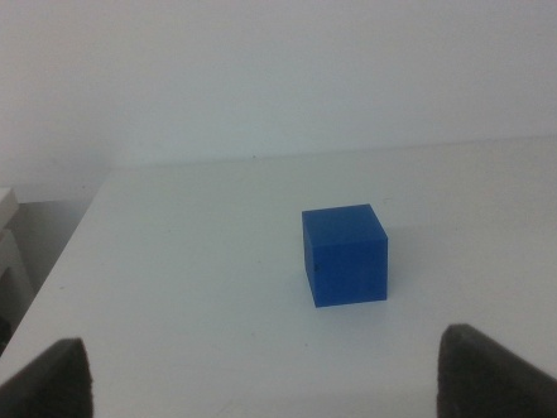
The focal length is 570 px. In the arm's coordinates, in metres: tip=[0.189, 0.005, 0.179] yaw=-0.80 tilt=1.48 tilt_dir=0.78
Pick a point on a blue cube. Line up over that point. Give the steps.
Blue cube: pixel (346, 256)
Where the gripper would land: below the picture
Error right in the picture ≈ 0.050 m
Error up in the picture ≈ 0.234 m
Picture right, in the arm's axes = (cos(yaw), sin(yaw)) = (cos(-0.80), sin(-0.80)) = (0.697, -0.717)
Picture up, in the arm's axes = (-sin(yaw), cos(yaw)) = (0.717, 0.697)
Move = error right × picture right + error up × picture up = 0.050 × (0.697, -0.717) + 0.234 × (0.717, 0.697) = (0.203, 0.127) m
Target = tip + move = (0.189, 0.005) + (0.203, 0.127) = (0.392, 0.132) m
Length of the move = √(0.203² + 0.127²) = 0.239 m
Already lined up (within 0.02 m)? 0.239 ≥ 0.02, so no
